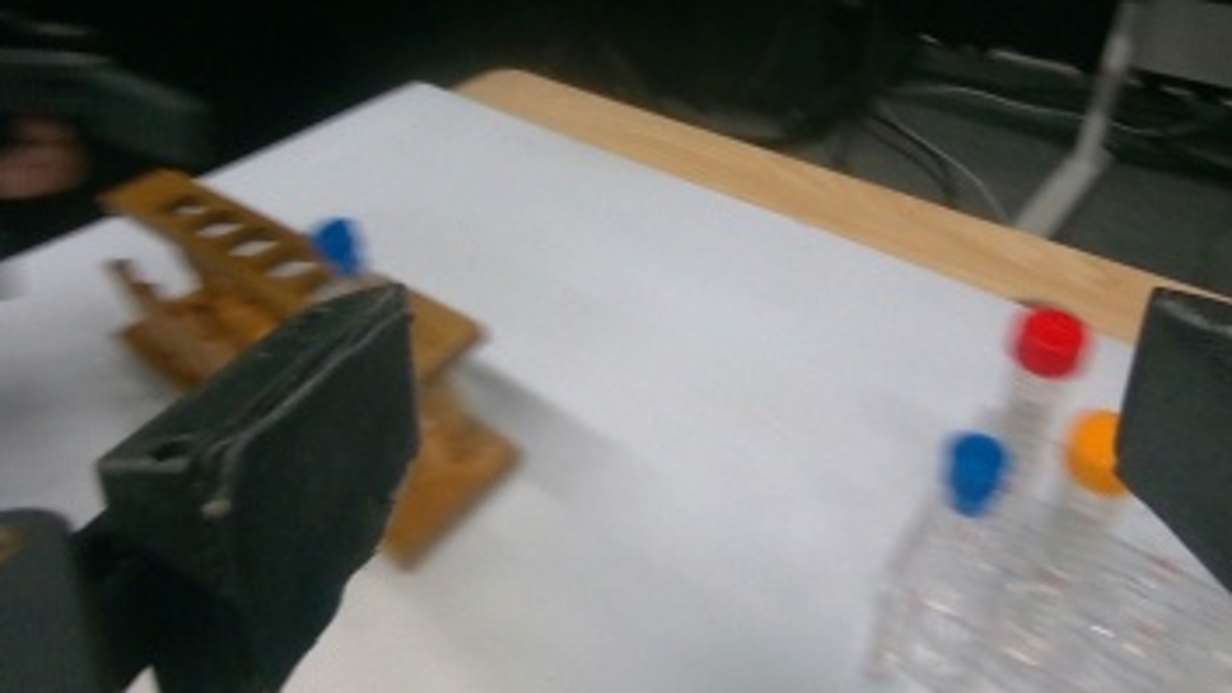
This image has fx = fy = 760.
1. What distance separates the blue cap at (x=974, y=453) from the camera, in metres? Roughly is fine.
0.20
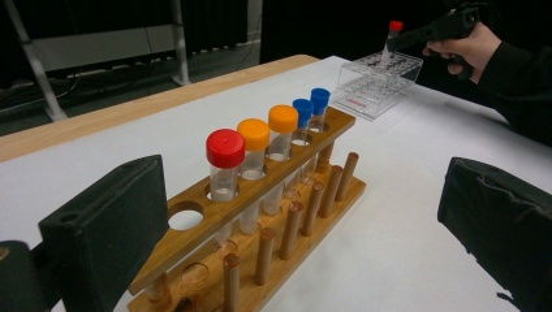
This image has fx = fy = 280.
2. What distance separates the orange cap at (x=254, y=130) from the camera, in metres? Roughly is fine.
0.17
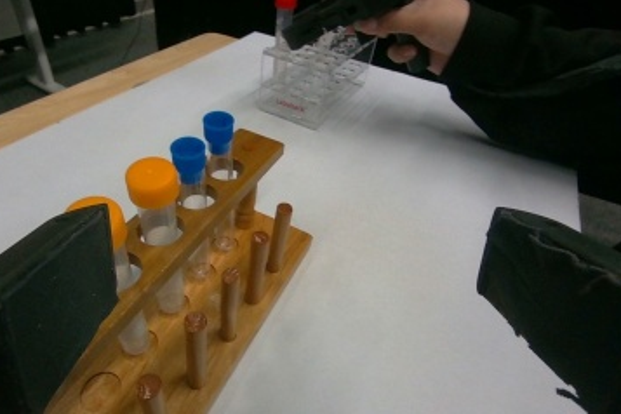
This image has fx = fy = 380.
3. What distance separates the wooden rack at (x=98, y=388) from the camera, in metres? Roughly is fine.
0.19
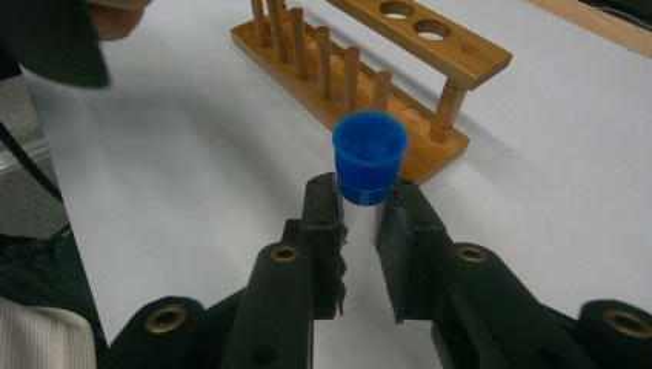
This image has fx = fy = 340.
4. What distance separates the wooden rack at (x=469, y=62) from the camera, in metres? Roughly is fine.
0.18
